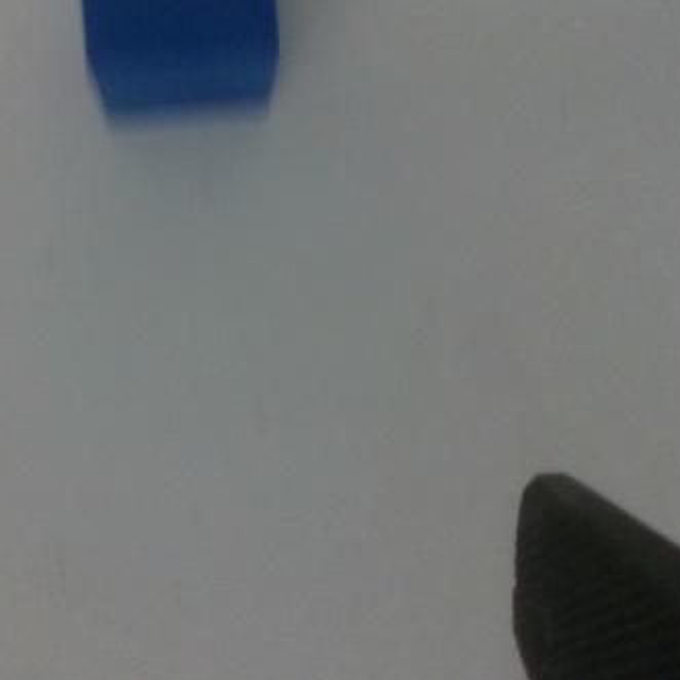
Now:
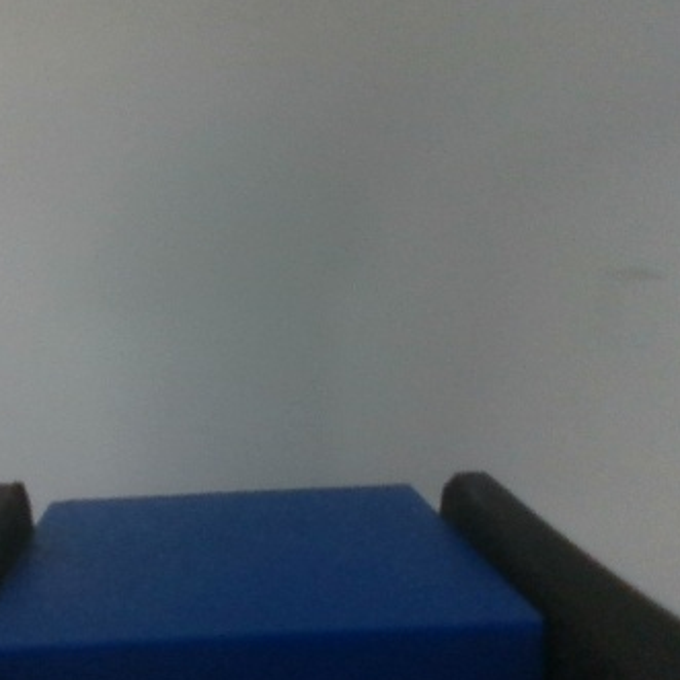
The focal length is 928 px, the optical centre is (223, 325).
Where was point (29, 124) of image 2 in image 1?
out of view
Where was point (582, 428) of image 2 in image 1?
[407, 39]
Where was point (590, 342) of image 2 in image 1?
out of view
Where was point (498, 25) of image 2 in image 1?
out of view
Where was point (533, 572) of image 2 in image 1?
on the gripper
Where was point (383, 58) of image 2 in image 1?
out of view
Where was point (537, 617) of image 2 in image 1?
on the gripper
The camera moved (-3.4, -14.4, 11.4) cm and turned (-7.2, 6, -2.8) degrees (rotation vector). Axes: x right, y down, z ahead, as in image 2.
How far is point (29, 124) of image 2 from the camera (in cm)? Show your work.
Same point in image 1: out of view, so can't triangulate
Estimated depth: about 15.8 cm
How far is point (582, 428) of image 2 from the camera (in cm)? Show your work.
Same point in image 1: (407, 39)
Lens distortion: small
With the camera's turn undone = (407, 39) rotated by (7.2, -6, 2.8) degrees = (331, -81)
Parallax in y = -81 - 428 = -509 px
Pixels from centre = -81 - 325 = -406 px
Depth = (focal length * move down - pixels from centre * move ahead) / parallax = (928 * (-14.4) - (-406) * 11.4) / (-509) = (-13363.2 - (-4628.4)) / (-509) = -8734.8 / (-509) = 17.2 cm
